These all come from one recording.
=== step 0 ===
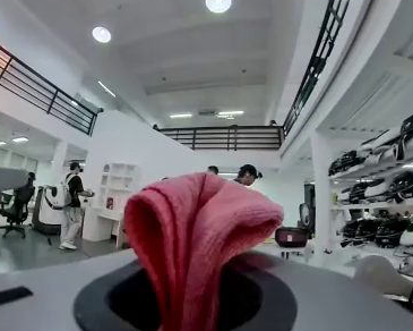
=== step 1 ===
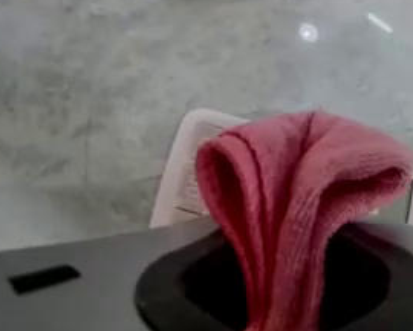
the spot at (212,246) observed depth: 0.3 feet.
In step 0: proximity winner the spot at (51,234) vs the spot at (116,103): The spot at (51,234).
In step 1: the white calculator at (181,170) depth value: 0.4 feet.
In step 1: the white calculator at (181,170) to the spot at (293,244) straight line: 0.2 feet.
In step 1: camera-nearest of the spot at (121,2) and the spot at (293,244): The spot at (293,244).
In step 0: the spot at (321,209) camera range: 7.4 feet.
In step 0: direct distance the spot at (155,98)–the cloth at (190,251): 24.4 feet.
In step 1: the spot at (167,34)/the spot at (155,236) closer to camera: The spot at (155,236).
